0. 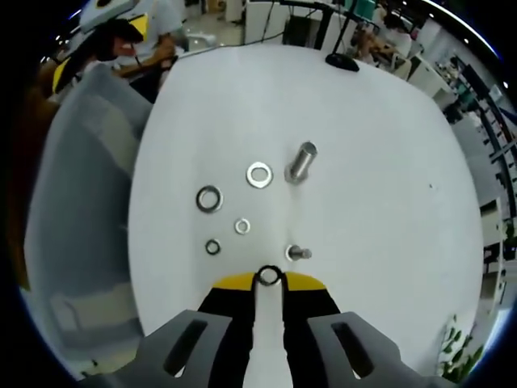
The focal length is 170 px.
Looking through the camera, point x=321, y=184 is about 22.8 cm away.
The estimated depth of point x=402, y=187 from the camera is 24.0 cm.
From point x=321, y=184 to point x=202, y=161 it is 16.9 cm.
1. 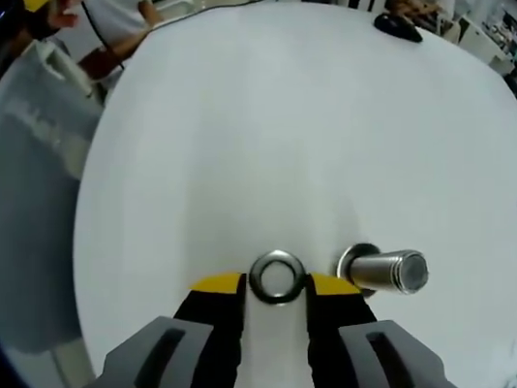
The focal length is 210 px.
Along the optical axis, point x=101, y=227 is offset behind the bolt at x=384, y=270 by 7.2 cm.
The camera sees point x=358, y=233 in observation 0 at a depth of 21.0 cm.
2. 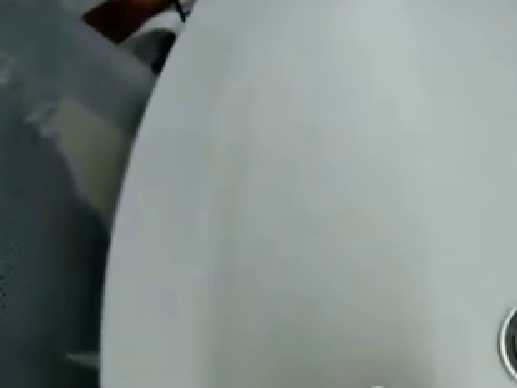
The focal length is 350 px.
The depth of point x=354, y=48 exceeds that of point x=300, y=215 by 4.7 cm.
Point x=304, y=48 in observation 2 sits 21.0 cm from the camera.
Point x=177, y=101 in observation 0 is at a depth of 26.1 cm.
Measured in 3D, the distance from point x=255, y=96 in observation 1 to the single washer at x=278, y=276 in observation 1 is 15.0 cm.
